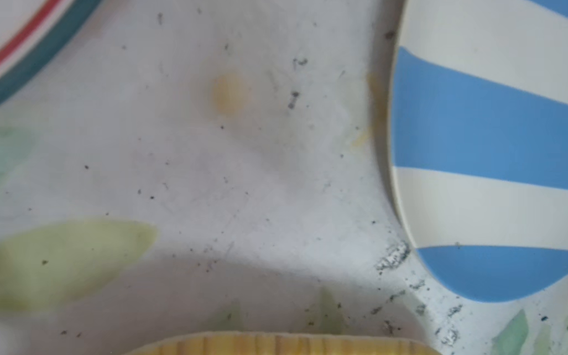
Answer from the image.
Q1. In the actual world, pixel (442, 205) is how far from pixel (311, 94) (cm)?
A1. ~7.8 centimeters

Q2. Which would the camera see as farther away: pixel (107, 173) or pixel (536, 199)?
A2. pixel (536, 199)

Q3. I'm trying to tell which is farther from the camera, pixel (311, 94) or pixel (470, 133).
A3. pixel (470, 133)

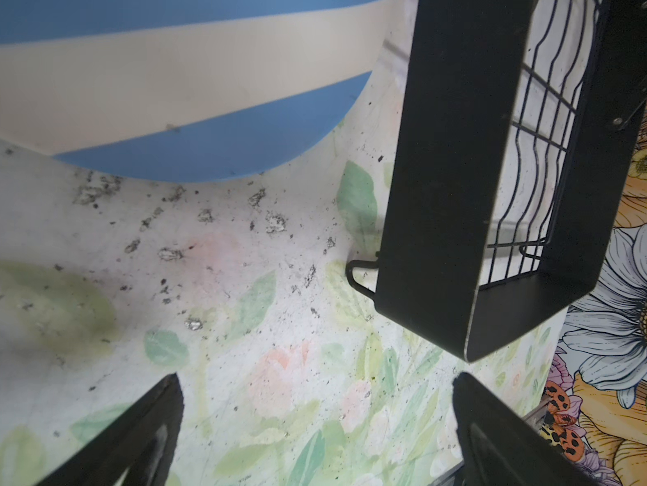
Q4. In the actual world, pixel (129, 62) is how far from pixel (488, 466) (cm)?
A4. ~16.2 centimeters

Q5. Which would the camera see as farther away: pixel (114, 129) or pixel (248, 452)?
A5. pixel (248, 452)

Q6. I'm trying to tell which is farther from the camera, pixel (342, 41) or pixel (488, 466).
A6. pixel (342, 41)

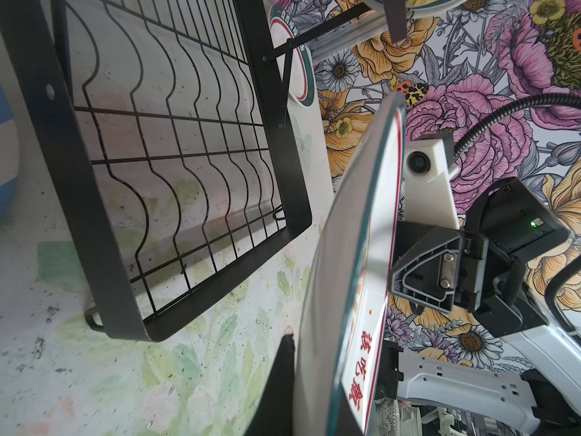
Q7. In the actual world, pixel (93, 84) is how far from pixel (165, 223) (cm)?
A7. ~12.4 centimeters

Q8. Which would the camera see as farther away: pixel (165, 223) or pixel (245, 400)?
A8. pixel (245, 400)

